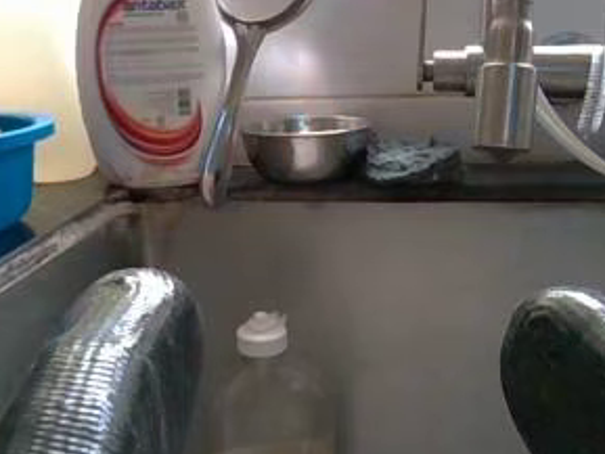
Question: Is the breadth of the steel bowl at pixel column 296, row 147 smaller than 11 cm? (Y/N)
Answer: Y

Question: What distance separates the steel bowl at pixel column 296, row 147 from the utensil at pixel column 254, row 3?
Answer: 10.3 cm

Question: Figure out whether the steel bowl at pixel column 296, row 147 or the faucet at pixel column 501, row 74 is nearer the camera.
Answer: the faucet

